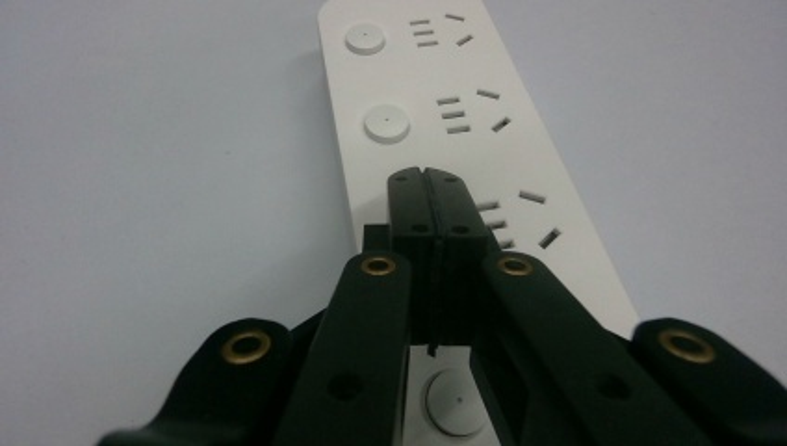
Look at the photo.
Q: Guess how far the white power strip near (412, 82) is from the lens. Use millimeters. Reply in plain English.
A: Roughly 140 mm from the viewpoint.
